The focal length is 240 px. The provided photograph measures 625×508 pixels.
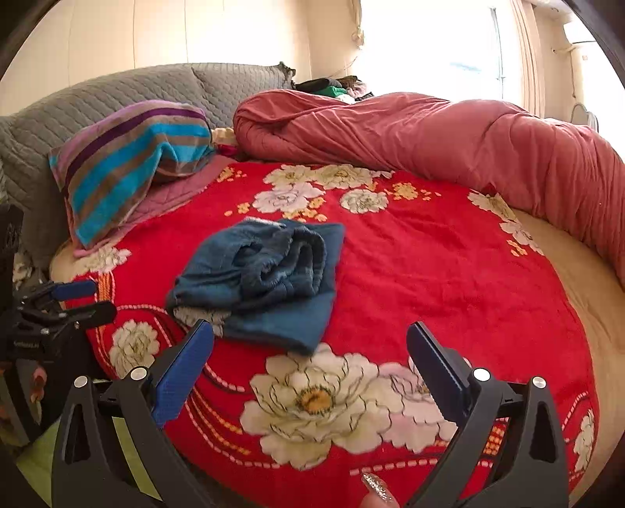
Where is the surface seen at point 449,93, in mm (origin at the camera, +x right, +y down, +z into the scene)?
(1535, -1800, 1839)

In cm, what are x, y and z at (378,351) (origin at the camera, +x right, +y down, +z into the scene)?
(6.7, 9.2, 21.5)

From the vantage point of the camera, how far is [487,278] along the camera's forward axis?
10.73 inches

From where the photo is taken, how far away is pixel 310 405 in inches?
6.85

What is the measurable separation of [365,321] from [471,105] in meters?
0.728

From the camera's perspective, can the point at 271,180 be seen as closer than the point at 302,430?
No

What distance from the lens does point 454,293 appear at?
265 millimetres

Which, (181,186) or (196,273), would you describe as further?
(181,186)

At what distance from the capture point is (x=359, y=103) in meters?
0.711

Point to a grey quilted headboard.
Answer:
(117, 94)

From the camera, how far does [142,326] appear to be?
252 mm

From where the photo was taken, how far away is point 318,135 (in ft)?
2.285

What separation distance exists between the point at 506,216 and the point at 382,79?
8.288 ft

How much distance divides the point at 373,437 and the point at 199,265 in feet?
0.856

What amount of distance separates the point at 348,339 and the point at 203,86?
1.389 meters

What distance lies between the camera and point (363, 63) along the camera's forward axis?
6.658 ft

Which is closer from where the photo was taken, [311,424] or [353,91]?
[311,424]

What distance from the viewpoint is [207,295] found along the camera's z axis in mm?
230
